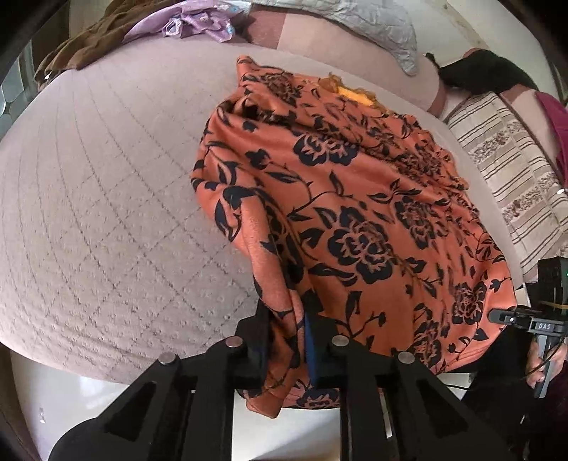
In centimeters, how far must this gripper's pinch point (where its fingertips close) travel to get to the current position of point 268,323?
3.8

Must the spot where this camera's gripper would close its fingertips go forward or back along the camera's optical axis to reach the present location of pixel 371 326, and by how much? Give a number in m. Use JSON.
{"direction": "forward", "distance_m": 0.025}

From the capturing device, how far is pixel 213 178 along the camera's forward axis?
16.0cm

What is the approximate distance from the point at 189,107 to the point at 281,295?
23.7 cm

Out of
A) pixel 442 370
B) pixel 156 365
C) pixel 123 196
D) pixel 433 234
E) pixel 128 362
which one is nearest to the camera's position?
pixel 156 365

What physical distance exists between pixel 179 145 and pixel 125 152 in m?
0.057

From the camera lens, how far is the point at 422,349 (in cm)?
16.8

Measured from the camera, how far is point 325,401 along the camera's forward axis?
12.7 cm

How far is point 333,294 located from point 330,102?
0.897ft

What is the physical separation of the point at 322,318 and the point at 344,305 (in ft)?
0.215

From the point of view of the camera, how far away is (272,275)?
0.338 ft

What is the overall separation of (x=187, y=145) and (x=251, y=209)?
12.2 centimetres

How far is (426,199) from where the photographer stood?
9.14 inches

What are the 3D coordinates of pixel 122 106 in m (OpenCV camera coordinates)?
(-0.204, -0.174, 0.176)

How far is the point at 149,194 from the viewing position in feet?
0.483

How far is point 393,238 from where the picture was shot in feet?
0.653

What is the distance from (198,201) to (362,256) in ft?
0.456

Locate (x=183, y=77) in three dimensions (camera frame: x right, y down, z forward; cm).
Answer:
(-15.0, -25.1, 23.0)

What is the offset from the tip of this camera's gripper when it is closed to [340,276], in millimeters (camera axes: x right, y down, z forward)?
(44, -9, 32)

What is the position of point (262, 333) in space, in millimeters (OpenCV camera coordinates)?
(-8, 37, 84)

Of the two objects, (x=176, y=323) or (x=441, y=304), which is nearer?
(x=176, y=323)

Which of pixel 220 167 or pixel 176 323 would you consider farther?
pixel 220 167

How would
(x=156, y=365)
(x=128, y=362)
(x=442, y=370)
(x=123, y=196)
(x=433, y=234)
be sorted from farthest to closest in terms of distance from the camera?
(x=433, y=234) > (x=442, y=370) > (x=123, y=196) > (x=128, y=362) > (x=156, y=365)

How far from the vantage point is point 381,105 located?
346 millimetres

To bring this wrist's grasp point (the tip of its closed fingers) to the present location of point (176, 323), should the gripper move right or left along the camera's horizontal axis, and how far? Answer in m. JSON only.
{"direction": "left", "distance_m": 0.067}

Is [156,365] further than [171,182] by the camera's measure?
No

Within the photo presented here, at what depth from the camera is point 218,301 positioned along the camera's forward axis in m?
0.135
